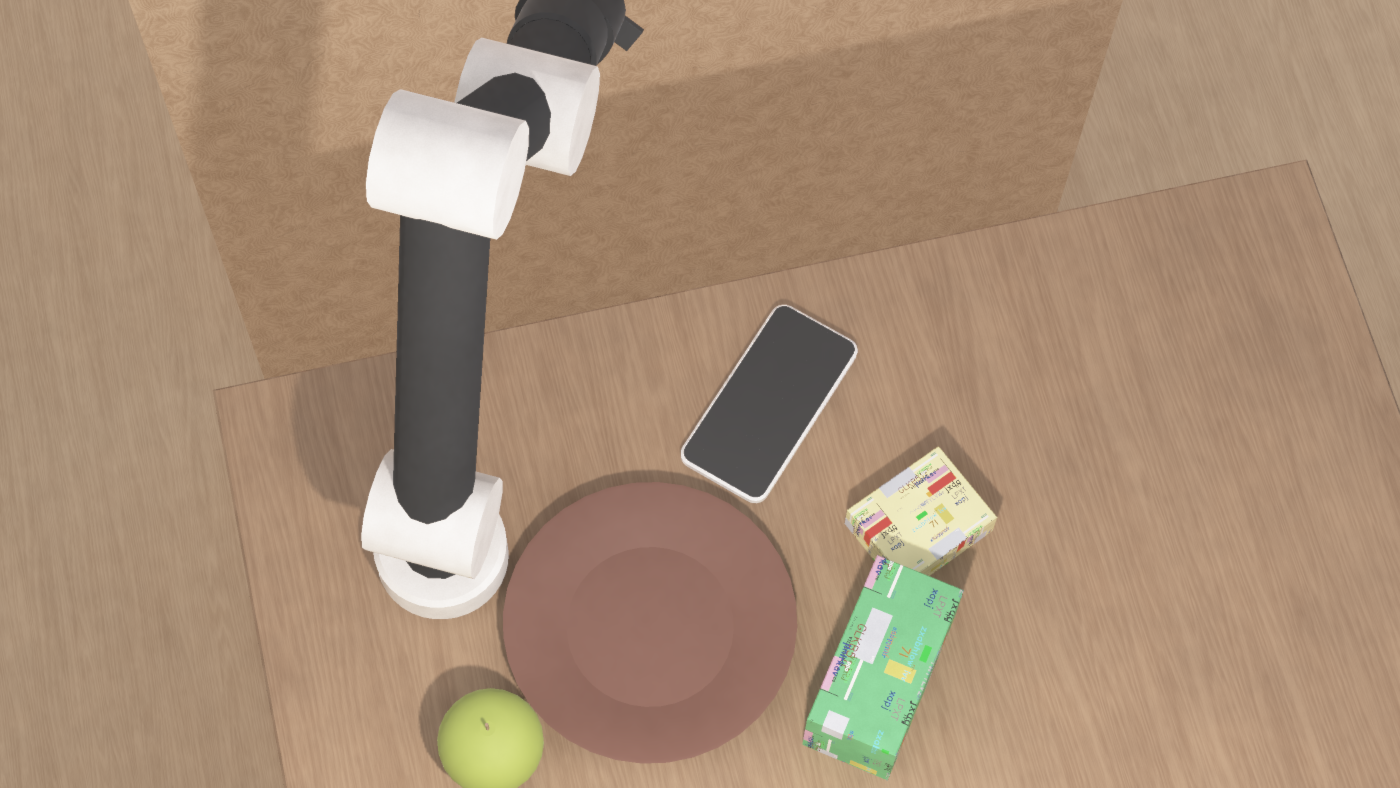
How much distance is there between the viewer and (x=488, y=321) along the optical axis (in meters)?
2.771

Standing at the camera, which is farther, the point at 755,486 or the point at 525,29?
the point at 755,486

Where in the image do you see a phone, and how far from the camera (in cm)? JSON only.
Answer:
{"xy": [769, 403], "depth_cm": 193.0}

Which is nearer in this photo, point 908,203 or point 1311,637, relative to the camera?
point 1311,637

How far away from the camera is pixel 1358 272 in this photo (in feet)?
9.466

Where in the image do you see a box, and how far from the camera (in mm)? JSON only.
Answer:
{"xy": [881, 667], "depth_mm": 1790}

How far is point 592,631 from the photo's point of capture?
1865 mm

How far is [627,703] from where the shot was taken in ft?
6.051

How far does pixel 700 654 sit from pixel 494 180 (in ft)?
1.560

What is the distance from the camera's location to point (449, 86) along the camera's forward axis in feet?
7.556

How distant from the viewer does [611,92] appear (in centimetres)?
238.2

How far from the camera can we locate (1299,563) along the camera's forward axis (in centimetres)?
189.6

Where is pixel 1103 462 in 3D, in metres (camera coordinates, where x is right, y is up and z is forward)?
(0.299, -0.051, 1.925)

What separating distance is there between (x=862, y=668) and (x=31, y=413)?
4.323 feet

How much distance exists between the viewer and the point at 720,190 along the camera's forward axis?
2.617 meters

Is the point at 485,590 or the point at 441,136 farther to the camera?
the point at 485,590

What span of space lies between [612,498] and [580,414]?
79mm

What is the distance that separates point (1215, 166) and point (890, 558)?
1221 millimetres

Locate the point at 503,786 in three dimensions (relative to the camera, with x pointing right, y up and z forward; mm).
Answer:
(-135, -269, 1780)
